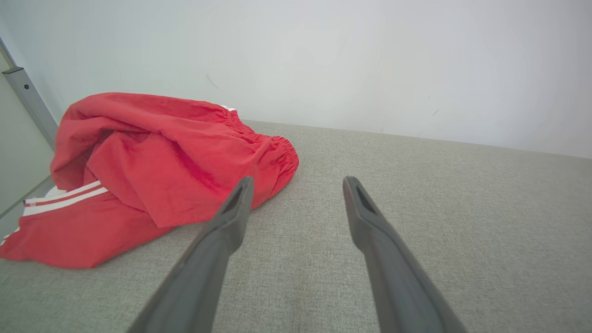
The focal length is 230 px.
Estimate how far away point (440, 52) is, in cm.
46.8
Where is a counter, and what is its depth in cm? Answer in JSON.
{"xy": [462, 231], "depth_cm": 23.5}
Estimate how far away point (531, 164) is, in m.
0.373
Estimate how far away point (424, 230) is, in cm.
23.3
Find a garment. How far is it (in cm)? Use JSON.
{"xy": [161, 162], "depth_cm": 18.7}
